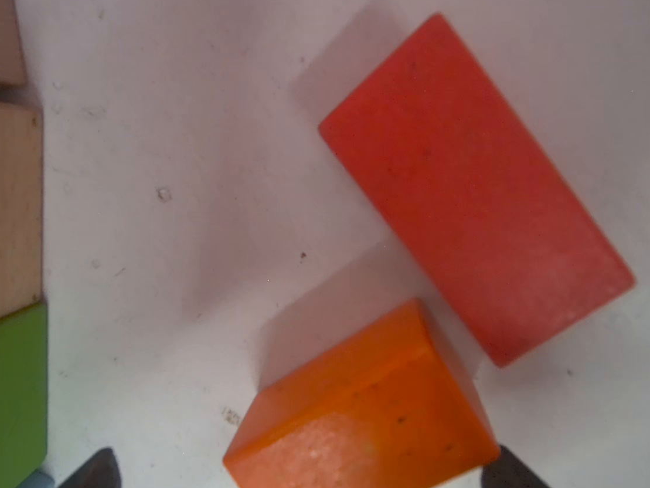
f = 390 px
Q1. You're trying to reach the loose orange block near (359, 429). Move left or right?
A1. right

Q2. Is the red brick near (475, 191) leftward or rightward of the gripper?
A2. right

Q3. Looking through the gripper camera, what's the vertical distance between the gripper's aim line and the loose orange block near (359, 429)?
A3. up 10 millimetres

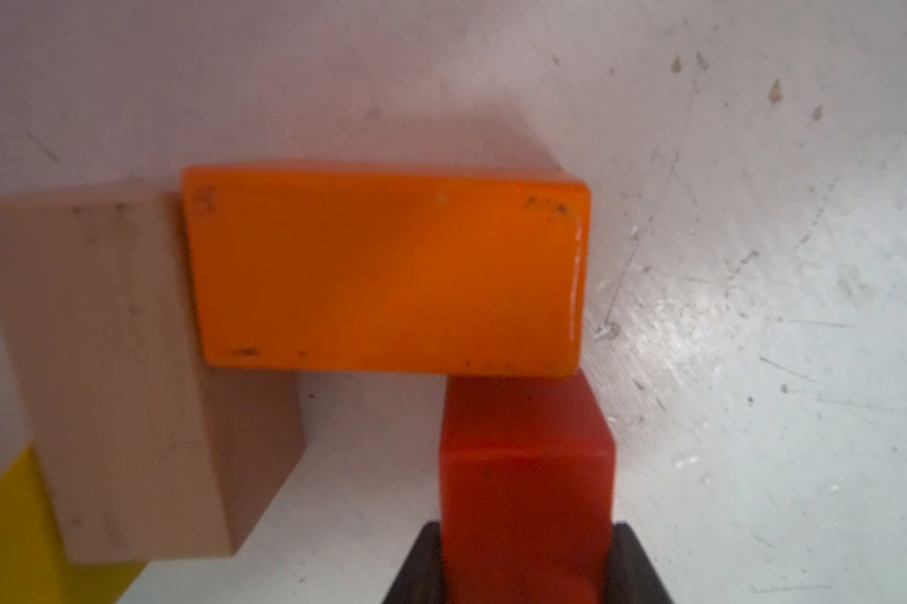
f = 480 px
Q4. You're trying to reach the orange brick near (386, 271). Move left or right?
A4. left

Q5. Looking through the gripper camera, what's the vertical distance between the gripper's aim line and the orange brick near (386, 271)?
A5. up 56 millimetres

